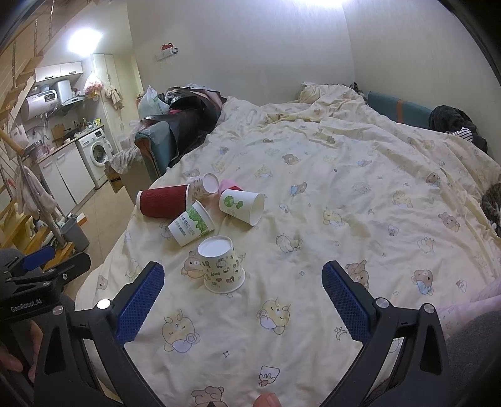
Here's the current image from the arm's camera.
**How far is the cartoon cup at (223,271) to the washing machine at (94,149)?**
3.02 meters.

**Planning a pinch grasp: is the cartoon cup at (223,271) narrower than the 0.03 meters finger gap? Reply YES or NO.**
NO.

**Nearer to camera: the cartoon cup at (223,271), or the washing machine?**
The cartoon cup.

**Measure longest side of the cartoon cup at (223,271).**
0.09 meters.

